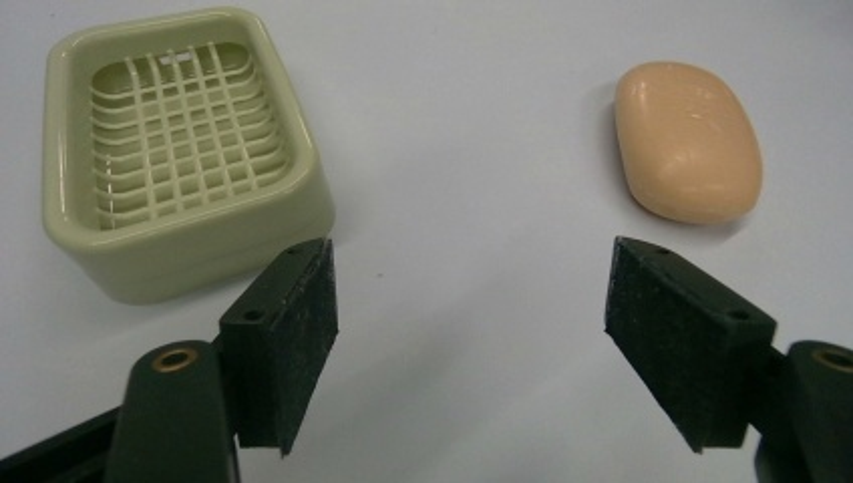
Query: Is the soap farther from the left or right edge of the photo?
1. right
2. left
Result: 2
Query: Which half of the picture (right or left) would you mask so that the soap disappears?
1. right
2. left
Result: 1
